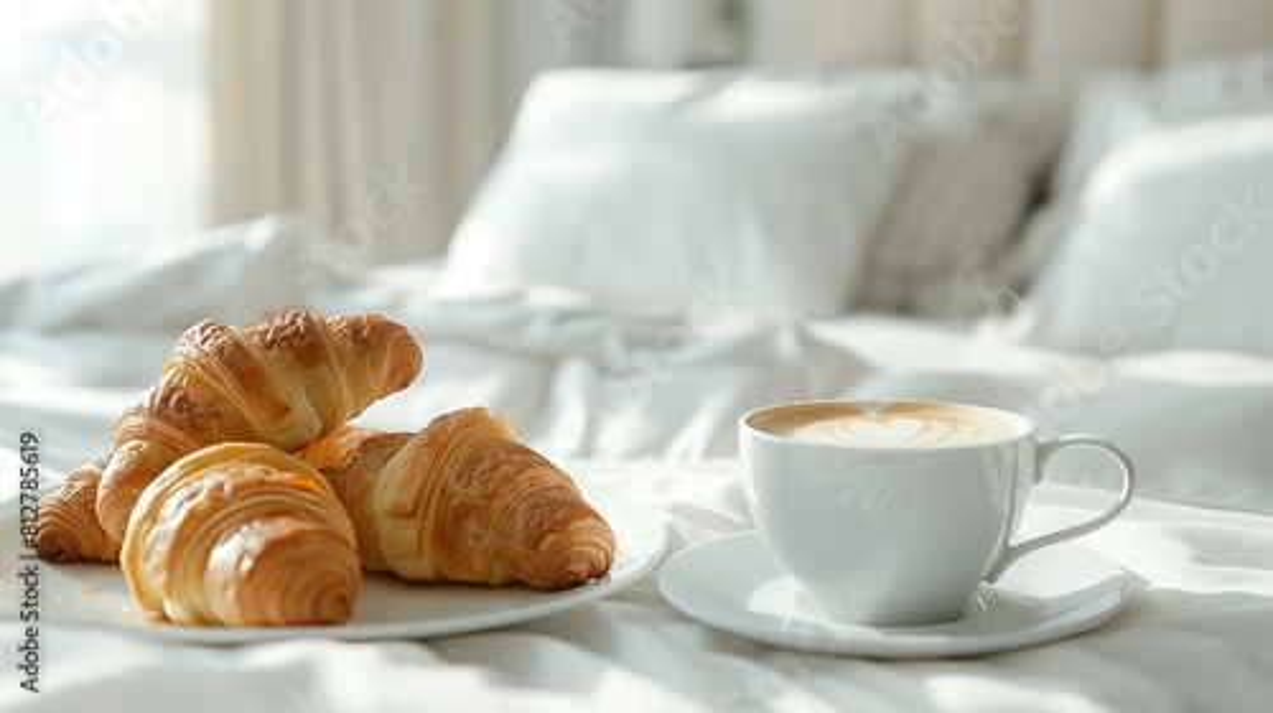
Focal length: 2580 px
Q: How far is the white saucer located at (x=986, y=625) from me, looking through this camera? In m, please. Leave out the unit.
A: 0.831
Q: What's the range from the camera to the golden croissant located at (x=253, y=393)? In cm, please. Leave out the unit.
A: 87.0
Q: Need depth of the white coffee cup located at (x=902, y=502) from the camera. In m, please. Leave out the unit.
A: 0.821
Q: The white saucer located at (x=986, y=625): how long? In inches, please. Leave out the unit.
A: 5.8
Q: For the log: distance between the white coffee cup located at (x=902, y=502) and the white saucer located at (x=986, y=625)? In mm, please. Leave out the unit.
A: 50
